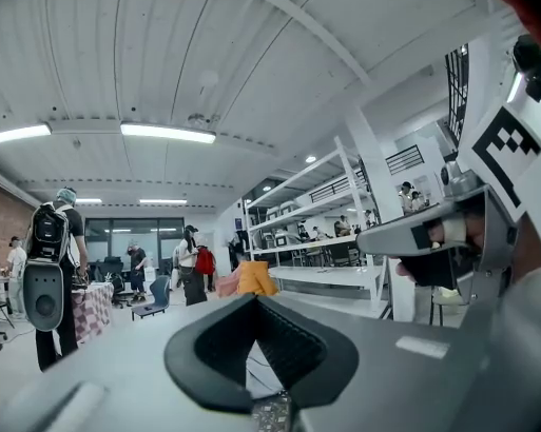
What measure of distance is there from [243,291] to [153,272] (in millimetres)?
3984

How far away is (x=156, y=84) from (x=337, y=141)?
2.145m

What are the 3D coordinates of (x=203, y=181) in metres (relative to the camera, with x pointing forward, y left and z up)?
(3.841, 1.741, 0.900)

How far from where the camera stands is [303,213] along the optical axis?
2.126 meters

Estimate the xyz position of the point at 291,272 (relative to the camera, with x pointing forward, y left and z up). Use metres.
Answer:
(2.379, -0.334, -0.870)

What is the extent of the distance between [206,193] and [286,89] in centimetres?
338.8

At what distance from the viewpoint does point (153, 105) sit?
147.7 centimetres

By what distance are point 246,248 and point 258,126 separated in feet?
15.280

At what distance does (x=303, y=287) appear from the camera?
281.0 centimetres

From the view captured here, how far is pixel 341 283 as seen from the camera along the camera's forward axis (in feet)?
4.810

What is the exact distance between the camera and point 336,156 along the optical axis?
1.658 m

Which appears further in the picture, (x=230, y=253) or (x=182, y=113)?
(x=230, y=253)

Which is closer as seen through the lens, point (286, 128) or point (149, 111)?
point (149, 111)

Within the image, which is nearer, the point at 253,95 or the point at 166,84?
the point at 166,84

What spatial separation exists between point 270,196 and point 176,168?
7.116 ft

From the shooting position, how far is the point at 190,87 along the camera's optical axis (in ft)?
4.742

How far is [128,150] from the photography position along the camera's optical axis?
2.021 meters

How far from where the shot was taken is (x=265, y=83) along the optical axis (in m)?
1.650

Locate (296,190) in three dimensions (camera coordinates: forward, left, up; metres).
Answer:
(2.504, -0.421, 0.410)

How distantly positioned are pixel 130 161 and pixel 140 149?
48.9 cm

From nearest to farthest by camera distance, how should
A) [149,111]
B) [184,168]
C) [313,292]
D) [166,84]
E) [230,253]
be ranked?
1. [166,84]
2. [149,111]
3. [313,292]
4. [184,168]
5. [230,253]

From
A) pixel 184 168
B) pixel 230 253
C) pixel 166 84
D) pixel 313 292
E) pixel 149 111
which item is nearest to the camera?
pixel 166 84

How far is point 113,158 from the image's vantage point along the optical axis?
6.696 ft
